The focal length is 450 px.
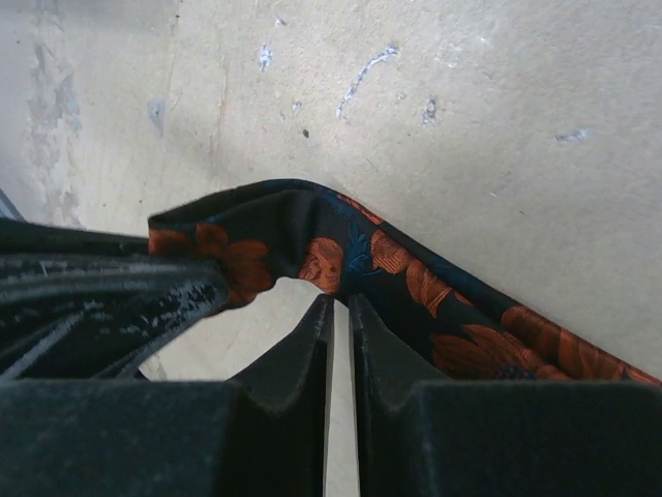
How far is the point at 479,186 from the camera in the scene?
0.383ft

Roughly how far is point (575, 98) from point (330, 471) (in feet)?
0.54

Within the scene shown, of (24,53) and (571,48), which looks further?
(24,53)

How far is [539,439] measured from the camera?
0.03m

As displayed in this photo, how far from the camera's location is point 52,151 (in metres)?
0.33

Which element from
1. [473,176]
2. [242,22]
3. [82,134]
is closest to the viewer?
[473,176]

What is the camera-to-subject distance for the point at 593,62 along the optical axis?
93 mm

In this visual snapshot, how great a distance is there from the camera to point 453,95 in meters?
0.12

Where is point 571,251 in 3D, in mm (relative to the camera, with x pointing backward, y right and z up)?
(-104, 57, -1)

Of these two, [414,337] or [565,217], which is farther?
[414,337]

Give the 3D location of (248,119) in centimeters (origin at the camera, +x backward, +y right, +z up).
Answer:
(-17.5, -3.2, 5.0)

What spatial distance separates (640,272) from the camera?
0.10 metres

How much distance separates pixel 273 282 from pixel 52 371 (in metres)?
0.06

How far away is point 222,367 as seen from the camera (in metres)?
0.23

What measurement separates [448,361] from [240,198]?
7.6 cm

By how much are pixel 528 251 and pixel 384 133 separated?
0.05 metres

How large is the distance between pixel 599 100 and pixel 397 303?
0.238 feet

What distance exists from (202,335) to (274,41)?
152 mm

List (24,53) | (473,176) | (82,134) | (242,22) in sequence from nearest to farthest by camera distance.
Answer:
(473,176), (242,22), (82,134), (24,53)

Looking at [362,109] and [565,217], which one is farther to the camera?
[362,109]

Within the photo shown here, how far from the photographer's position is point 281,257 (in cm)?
14.6

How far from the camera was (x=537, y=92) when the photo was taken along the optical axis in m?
0.10

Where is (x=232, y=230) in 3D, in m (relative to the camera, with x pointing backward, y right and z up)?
(-0.130, -0.028, 0.005)
